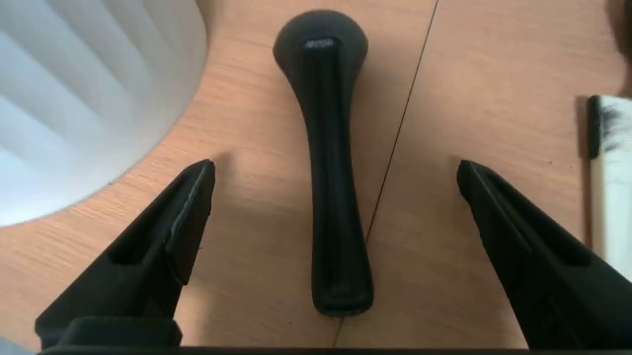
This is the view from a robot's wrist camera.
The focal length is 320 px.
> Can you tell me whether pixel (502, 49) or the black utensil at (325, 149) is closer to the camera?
the black utensil at (325, 149)
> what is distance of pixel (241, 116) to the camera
16.8 centimetres
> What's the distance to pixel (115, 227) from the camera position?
14.8 centimetres
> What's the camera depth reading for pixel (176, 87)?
15.7 centimetres
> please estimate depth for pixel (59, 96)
11.3 centimetres
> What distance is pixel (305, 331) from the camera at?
12.9 centimetres
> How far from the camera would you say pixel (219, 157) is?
15.9 centimetres
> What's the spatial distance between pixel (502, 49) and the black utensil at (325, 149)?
11.2 centimetres
